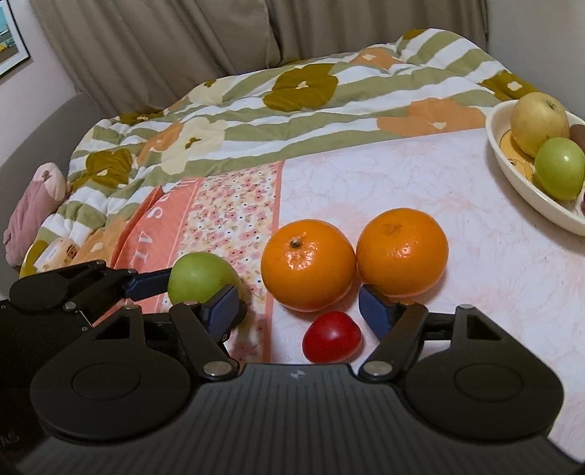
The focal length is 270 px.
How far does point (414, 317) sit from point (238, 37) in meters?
1.196

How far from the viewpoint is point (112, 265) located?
0.227 meters

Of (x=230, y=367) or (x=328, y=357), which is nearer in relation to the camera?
(x=230, y=367)

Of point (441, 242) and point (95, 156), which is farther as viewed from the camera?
point (95, 156)

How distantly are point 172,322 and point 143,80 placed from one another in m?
1.542

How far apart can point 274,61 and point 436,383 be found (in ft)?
4.022

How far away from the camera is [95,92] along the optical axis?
1111 millimetres

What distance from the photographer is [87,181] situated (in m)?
0.770

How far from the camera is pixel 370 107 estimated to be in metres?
0.660

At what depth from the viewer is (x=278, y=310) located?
0.191 meters

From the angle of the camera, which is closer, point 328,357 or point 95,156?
point 328,357

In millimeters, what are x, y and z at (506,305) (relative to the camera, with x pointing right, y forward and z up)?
(143, 139, -54)

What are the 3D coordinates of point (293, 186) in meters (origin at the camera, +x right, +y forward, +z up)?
(-0.003, 0.271, 0.040)

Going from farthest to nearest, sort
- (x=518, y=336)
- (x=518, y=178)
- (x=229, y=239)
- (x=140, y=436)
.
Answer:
(x=229, y=239) > (x=518, y=178) > (x=518, y=336) > (x=140, y=436)

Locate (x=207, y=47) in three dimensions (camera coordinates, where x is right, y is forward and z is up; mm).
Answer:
(-408, 1020, 831)

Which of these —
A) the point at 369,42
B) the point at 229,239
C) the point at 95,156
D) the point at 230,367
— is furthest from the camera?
the point at 369,42

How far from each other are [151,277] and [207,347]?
130 millimetres

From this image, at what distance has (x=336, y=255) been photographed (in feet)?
0.524

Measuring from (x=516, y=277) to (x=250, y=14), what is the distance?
1143 millimetres

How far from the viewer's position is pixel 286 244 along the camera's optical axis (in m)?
0.165

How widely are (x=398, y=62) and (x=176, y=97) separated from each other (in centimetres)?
111.0

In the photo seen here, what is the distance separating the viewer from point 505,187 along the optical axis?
0.194 metres

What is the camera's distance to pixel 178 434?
0.117 ft
